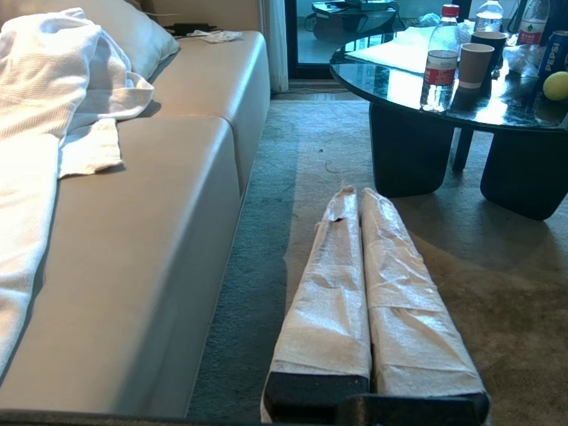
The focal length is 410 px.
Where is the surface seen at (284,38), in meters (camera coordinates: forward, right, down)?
(2.143, 0.006, -0.912)

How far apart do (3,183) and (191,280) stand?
12.60 inches

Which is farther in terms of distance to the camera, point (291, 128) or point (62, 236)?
point (291, 128)

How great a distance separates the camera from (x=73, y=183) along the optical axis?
2.211ft

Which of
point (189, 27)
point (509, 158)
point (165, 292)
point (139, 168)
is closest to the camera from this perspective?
point (165, 292)

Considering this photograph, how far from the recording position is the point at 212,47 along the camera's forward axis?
1369 millimetres

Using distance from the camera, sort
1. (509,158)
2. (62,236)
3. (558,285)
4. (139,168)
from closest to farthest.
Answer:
(62,236) → (139,168) → (558,285) → (509,158)

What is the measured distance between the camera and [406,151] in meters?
1.277

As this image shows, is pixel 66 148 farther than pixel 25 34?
No

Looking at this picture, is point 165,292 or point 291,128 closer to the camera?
point 165,292

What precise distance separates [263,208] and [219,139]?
53.9 cm

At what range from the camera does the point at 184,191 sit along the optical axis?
675 millimetres

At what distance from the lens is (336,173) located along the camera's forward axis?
1.555 metres

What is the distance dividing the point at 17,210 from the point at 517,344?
1008 millimetres

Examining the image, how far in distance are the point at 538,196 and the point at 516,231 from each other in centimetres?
13.1

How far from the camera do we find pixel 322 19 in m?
3.369

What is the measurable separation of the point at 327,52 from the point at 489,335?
2.246m

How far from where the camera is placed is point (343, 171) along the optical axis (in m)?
1.562

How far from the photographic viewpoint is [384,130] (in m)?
1.233

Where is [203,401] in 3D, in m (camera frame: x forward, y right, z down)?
(0.836, -0.163, 0.390)

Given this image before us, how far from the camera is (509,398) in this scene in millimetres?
785

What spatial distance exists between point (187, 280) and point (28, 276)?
0.632ft

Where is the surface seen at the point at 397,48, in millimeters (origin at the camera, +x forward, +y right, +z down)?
(1308, 374, -540)
